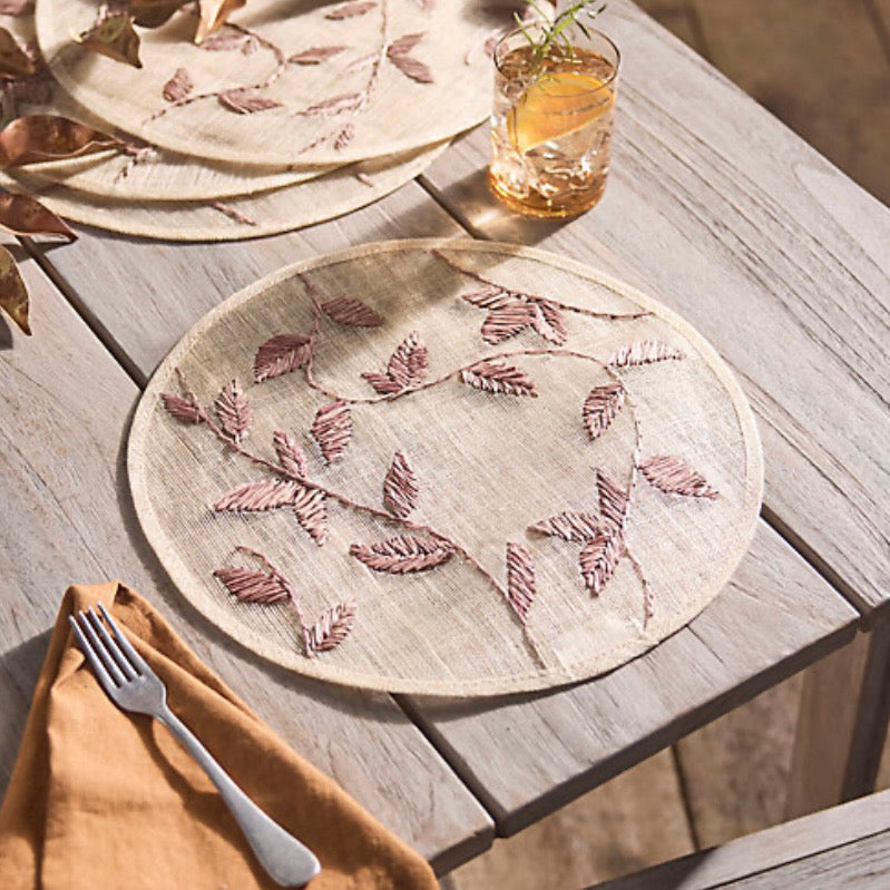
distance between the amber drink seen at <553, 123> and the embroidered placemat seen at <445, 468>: 25 cm
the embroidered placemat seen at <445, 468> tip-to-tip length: 35 cm
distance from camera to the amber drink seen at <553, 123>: 137 cm
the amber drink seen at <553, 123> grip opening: 7 cm
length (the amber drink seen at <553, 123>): 12 cm
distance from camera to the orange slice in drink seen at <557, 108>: 136 cm
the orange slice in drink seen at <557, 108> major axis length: 7 cm
